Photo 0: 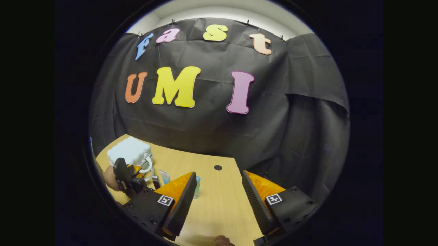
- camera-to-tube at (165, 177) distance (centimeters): 32.7
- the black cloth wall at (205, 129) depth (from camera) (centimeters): 71.4
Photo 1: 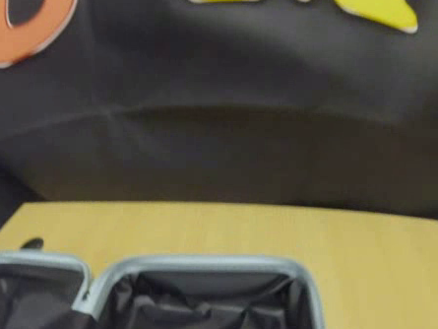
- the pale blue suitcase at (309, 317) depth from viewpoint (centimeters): 22.9
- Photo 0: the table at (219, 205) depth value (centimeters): 35.2
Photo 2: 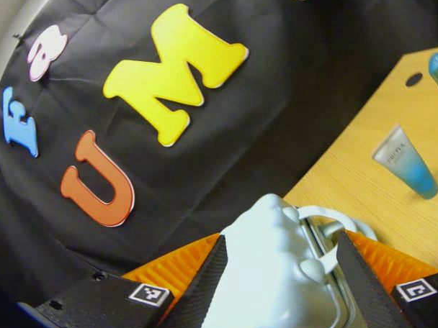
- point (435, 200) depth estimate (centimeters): 20.6
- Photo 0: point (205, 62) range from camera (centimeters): 61.6
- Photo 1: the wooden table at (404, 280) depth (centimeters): 34.3
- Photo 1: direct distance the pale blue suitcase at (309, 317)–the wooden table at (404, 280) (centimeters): 21.2
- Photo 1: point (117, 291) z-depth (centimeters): 28.2
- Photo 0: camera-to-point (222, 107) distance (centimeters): 67.6
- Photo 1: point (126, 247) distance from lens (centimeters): 42.0
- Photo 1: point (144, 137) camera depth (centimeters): 48.2
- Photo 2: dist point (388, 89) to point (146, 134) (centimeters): 66.6
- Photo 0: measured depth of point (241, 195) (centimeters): 42.7
